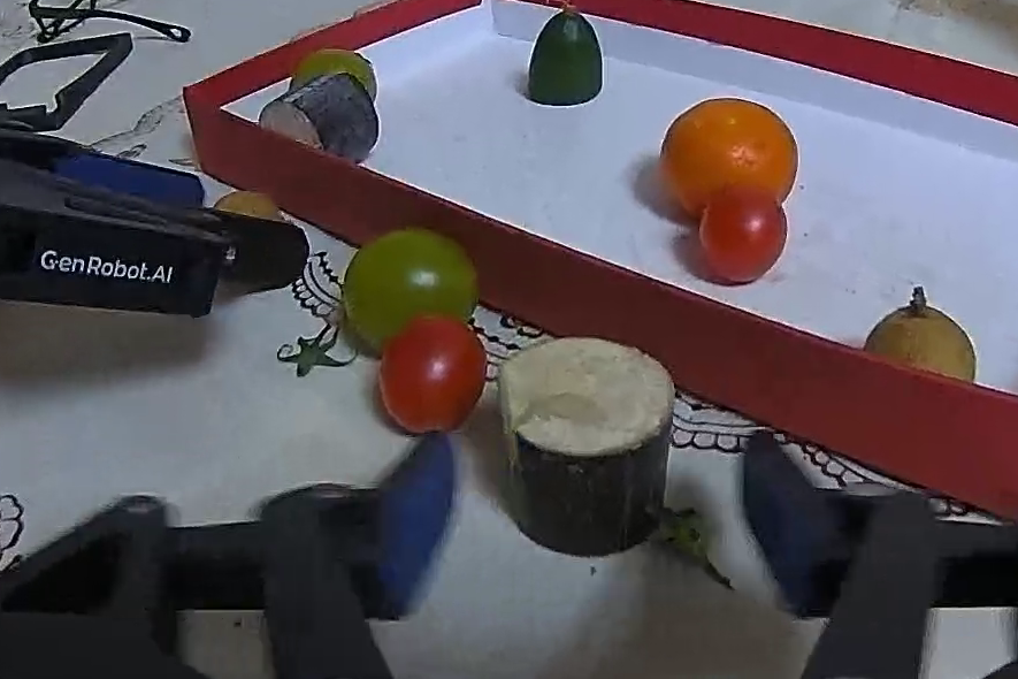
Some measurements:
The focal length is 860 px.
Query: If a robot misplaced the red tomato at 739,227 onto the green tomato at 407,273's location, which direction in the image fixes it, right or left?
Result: right
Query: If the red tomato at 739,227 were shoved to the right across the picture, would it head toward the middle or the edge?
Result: the edge
